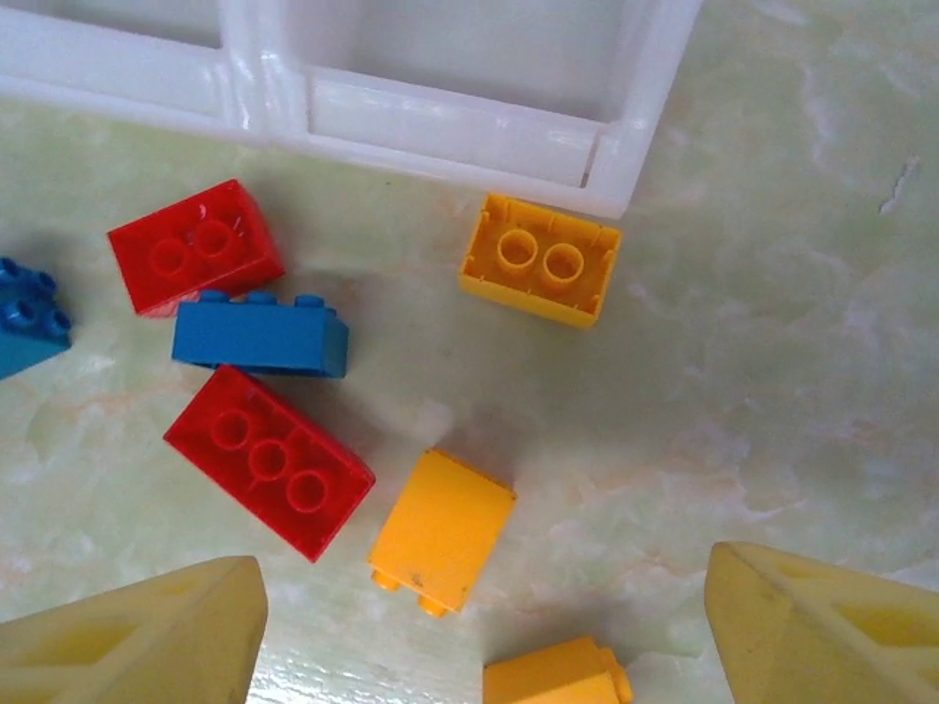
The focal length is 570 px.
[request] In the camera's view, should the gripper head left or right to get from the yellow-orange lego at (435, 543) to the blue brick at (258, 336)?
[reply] left
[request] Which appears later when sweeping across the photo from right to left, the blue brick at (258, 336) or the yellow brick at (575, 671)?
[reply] the blue brick
